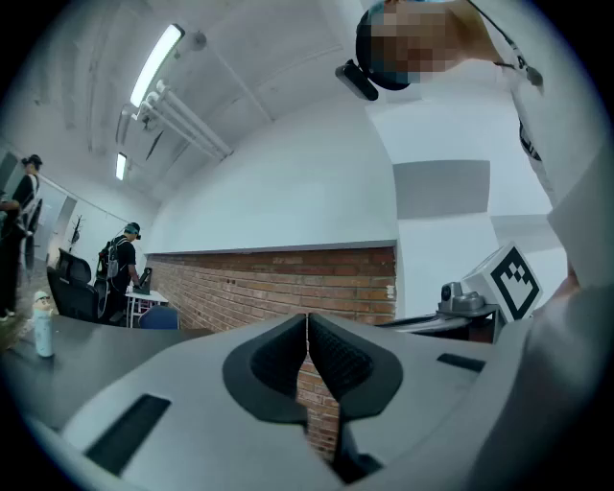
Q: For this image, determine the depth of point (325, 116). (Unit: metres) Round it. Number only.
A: 1.12
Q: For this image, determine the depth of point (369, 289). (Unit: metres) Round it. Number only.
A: 0.67
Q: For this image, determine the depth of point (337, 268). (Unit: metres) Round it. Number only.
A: 0.77
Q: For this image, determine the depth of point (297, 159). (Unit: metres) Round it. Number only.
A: 1.01
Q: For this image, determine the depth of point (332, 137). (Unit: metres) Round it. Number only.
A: 0.95
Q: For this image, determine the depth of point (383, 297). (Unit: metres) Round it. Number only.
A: 0.63
